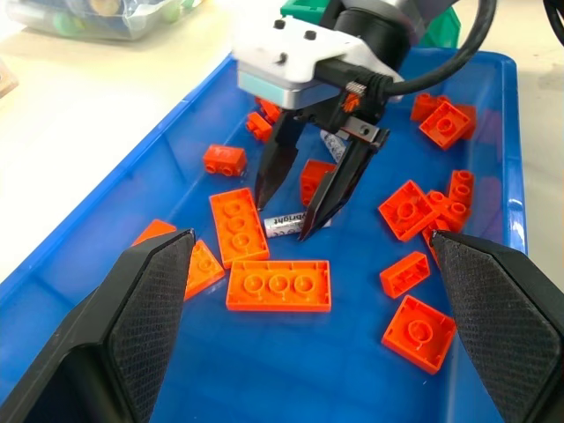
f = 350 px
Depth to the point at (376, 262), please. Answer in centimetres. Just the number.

22

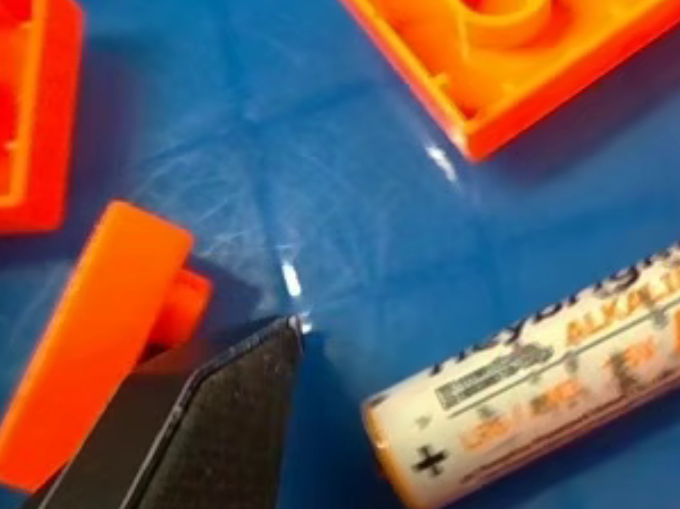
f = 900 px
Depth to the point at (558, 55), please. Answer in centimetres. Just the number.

11

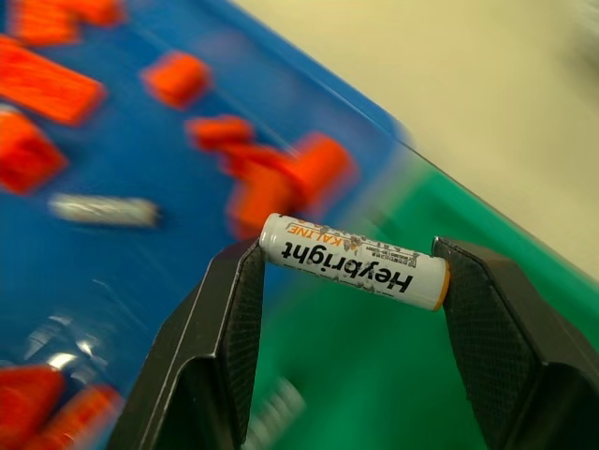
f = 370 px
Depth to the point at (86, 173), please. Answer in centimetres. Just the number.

21

